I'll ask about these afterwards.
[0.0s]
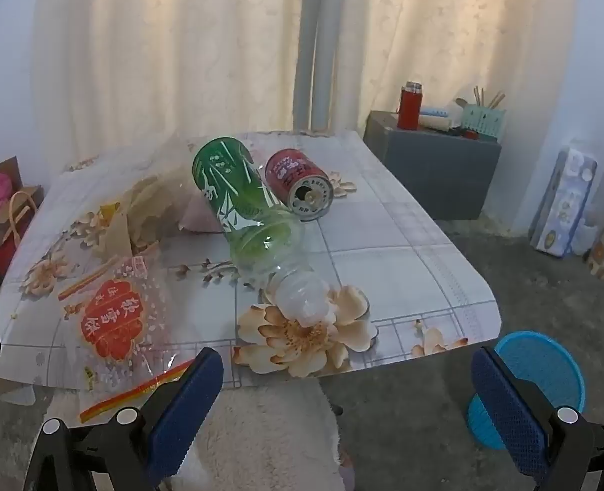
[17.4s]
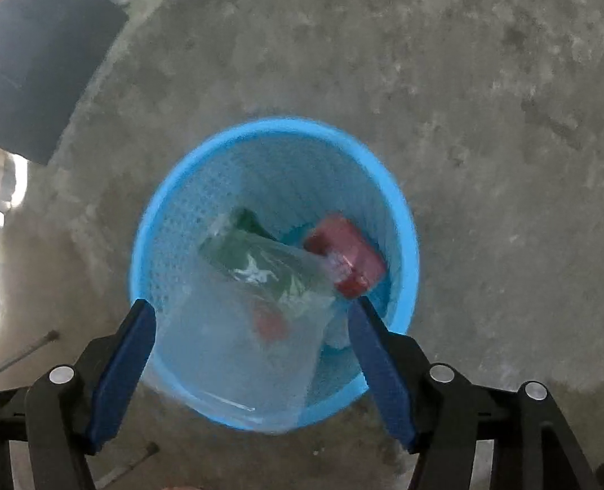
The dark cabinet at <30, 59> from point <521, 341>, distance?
1212 mm
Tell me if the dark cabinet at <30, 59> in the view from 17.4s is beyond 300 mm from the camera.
yes
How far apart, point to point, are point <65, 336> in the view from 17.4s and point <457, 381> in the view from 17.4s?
868 mm
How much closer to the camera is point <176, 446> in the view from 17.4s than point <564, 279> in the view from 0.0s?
461 mm
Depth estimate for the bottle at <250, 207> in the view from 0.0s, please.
268 mm
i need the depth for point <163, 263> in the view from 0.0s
324 mm
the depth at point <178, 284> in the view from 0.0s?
297 mm
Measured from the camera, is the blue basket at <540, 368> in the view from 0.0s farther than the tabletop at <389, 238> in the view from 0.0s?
yes
